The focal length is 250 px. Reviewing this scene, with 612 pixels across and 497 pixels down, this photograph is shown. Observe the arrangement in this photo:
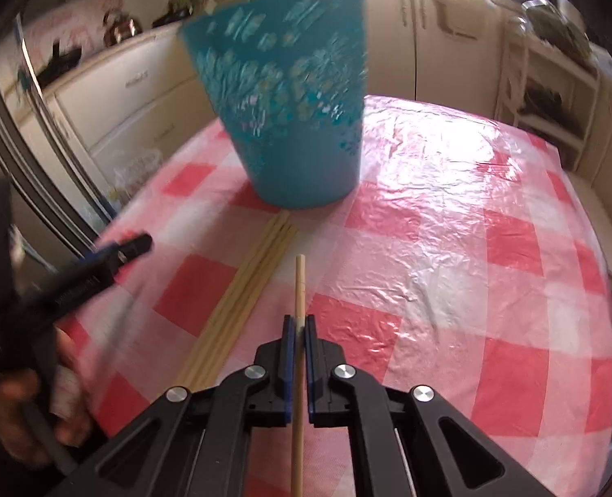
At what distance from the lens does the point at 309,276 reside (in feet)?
0.53

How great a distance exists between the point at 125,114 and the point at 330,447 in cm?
128.1

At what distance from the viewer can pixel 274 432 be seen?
0.10 m

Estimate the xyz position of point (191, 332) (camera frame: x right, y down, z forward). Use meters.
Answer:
(-0.075, 0.055, 0.146)

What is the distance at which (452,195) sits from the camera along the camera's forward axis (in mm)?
186

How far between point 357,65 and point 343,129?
1.80 inches

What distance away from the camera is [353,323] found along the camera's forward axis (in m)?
0.14

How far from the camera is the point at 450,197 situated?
185mm

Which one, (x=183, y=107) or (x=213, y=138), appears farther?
(x=183, y=107)

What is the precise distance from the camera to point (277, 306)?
0.15m

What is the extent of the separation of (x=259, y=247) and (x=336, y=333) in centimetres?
8.5

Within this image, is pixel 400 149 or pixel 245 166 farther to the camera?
pixel 400 149

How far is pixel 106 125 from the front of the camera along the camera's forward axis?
0.71m

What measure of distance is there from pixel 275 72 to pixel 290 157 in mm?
61

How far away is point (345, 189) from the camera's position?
19.7 cm

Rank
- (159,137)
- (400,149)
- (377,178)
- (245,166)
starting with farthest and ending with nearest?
1. (159,137)
2. (400,149)
3. (377,178)
4. (245,166)

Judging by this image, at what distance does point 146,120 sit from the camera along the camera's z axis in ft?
2.94

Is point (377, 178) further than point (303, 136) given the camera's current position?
Yes

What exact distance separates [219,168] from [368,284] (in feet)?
0.69

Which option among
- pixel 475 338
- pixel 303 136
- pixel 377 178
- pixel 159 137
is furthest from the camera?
pixel 159 137

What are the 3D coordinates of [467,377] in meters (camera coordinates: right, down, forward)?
(0.088, 0.068, 0.101)

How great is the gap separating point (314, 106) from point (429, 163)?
0.15 meters

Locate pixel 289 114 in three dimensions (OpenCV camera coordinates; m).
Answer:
(-0.009, -0.077, 0.130)
